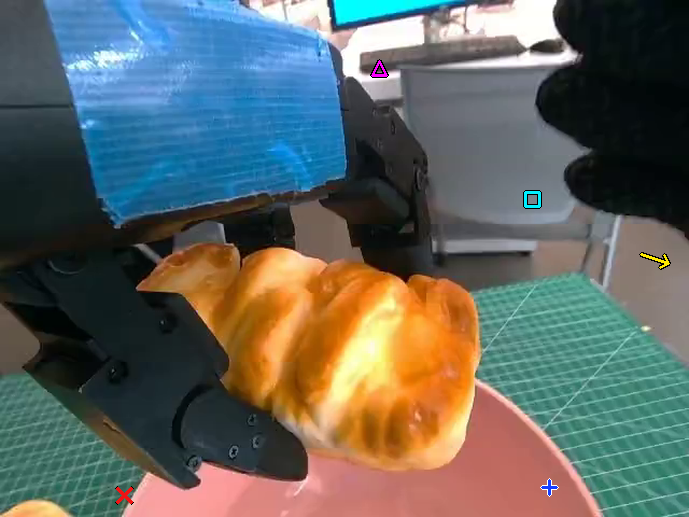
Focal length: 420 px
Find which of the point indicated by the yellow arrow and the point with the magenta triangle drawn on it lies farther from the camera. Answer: the point indicated by the yellow arrow
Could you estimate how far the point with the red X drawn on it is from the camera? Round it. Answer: around 30 centimetres
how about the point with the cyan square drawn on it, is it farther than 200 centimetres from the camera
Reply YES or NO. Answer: NO
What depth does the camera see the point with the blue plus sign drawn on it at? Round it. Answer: around 20 centimetres
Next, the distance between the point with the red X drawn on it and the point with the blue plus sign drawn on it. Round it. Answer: around 28 centimetres
